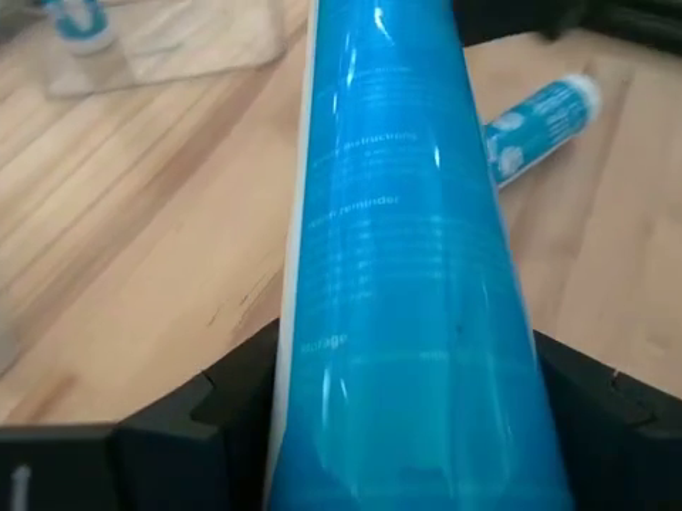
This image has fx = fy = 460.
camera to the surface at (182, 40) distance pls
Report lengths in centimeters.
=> 46.5 cm.
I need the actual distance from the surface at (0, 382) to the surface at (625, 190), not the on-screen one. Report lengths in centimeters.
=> 46.8 cm.
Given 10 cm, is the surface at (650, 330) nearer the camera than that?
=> Nope.
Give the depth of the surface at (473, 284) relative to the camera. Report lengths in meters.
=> 0.072 m.
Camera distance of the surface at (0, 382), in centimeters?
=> 29.2 cm.
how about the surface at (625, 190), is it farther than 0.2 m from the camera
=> Yep.
